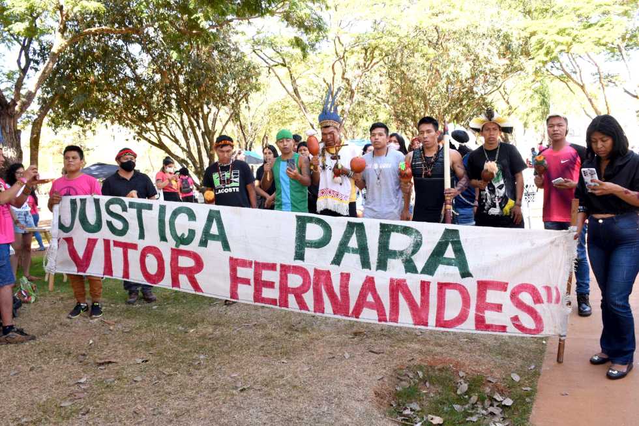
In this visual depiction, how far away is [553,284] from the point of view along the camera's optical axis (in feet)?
13.0

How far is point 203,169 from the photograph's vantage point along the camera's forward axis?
18125 mm

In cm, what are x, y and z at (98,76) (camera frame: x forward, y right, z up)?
(1353, -572, 352)

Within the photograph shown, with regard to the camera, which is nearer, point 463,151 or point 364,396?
point 364,396

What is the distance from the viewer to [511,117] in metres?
32.2

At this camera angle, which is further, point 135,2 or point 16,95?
point 135,2

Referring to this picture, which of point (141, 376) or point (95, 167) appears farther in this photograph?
point (95, 167)

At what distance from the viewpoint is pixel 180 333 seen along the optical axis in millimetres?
5270

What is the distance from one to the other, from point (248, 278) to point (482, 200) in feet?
7.87

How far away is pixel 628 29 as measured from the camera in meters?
18.7

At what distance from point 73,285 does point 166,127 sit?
12816 millimetres

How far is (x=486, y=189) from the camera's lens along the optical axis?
16.8 feet

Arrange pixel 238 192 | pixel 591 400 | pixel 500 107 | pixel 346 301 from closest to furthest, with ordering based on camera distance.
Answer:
pixel 591 400, pixel 346 301, pixel 238 192, pixel 500 107

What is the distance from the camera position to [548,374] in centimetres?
411

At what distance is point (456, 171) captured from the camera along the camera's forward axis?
5090 mm

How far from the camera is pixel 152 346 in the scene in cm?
493

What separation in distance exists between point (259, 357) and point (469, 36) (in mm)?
18062

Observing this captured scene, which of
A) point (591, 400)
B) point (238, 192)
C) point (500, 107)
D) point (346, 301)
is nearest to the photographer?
point (591, 400)

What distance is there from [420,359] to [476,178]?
194 cm

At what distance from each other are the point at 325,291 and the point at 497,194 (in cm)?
198

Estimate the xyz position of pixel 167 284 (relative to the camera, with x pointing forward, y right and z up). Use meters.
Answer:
(5.16, -1.50, -0.70)

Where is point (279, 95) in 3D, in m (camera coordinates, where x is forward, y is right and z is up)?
(31.92, -2.44, 7.15)

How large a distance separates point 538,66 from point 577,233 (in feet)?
61.6
